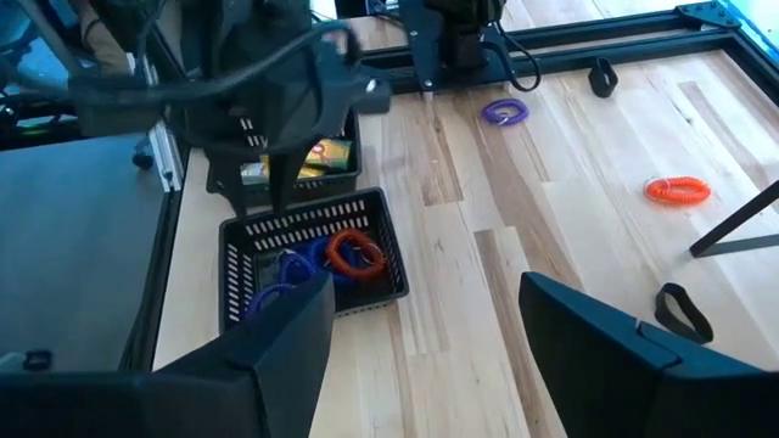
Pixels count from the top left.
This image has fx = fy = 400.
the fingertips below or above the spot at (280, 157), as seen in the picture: below
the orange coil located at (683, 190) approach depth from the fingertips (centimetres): 31
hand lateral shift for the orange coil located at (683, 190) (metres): right 0.29
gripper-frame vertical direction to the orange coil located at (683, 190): down
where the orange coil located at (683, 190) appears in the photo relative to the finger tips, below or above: above
